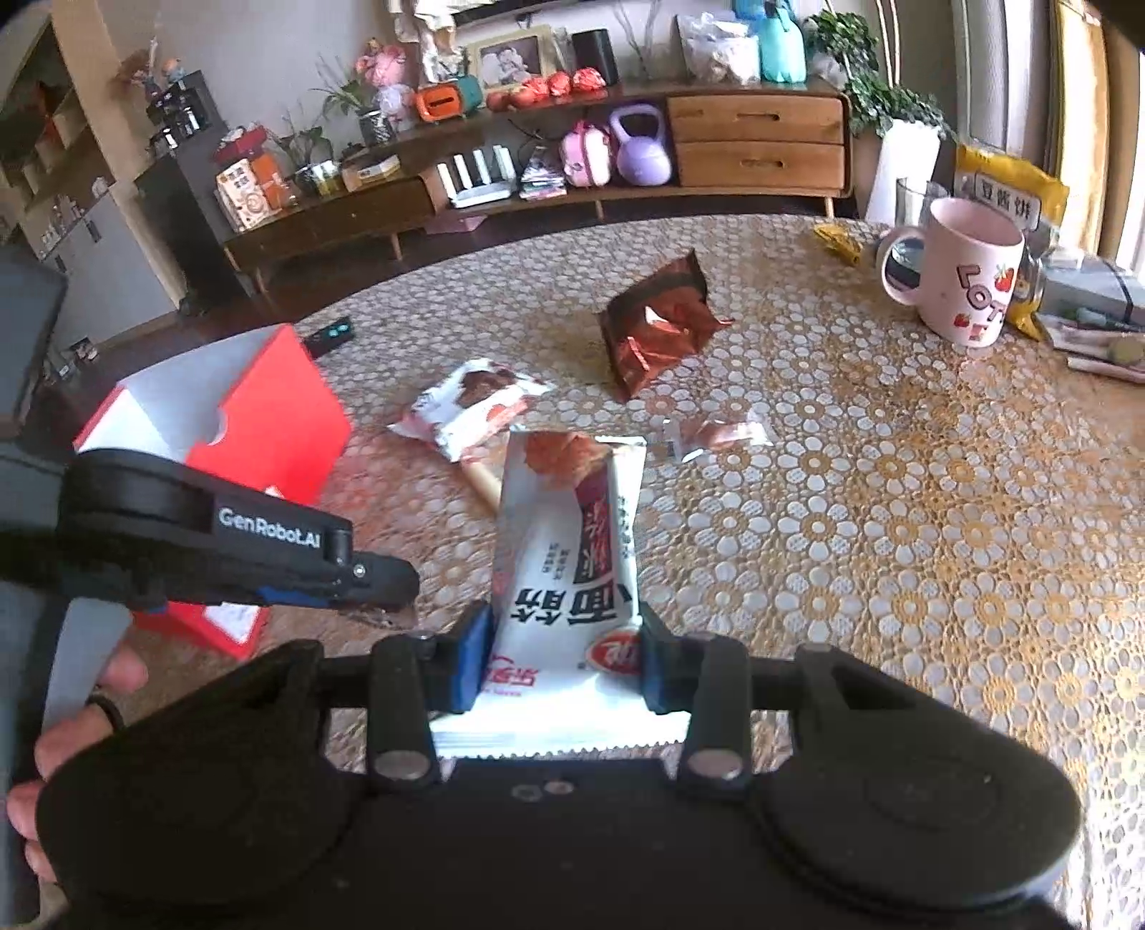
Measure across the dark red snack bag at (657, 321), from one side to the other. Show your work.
True span ≈ 5.9 cm
Edges: (634, 284), (681, 359)
Span in pixels = √((681 - 634)² + (359 - 284)²) = 89 px
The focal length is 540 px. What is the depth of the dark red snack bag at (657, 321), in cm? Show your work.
Distance = focal length · true span / span in pixels = 540 · 5.9 / 89 = 35.8 cm
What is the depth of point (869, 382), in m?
0.316
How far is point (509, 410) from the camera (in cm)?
35.9
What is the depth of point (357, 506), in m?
0.350
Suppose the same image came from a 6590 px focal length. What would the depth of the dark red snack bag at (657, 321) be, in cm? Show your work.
Distance = focal length · true span / span in pixels = 6590 · 5.9 / 89 = 436.9 cm
